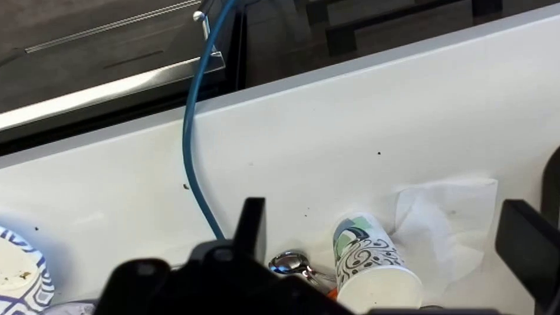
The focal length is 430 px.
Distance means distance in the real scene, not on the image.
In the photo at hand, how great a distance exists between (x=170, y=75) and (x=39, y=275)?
0.873ft

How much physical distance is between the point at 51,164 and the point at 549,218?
56.7cm

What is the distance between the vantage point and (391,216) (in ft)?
1.683

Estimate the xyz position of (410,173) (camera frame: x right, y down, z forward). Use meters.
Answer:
(0.149, 0.019, 0.488)

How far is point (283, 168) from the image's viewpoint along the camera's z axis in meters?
0.475

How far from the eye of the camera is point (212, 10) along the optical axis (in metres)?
0.592

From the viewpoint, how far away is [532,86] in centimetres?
44.7

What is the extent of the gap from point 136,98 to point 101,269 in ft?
0.693

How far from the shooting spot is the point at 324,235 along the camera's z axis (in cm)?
52.0

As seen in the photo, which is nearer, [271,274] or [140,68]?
[271,274]

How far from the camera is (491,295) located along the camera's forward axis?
58.9cm

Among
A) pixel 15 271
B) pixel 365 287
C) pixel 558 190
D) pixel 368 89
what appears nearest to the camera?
pixel 365 287

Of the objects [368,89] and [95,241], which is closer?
[368,89]

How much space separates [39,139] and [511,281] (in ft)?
2.038

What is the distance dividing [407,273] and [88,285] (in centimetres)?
38.0

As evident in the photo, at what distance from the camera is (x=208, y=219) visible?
47.6cm

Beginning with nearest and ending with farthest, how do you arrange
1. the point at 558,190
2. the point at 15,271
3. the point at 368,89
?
the point at 368,89 → the point at 558,190 → the point at 15,271

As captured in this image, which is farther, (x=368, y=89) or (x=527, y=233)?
(x=368, y=89)

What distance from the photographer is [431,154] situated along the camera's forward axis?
47.8 centimetres

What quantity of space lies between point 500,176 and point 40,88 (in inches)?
22.09

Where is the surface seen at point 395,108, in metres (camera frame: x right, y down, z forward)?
(0.121, -0.051, 0.451)

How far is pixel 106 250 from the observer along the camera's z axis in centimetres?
51.2

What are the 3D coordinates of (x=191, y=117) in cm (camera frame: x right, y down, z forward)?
(-8.8, -4.0, 43.7)
